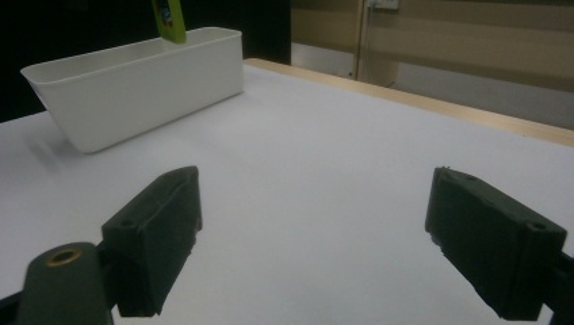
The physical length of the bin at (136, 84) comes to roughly 10.1in.
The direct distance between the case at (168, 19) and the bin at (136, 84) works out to 4.0in.
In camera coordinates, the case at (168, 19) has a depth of 15.4in.
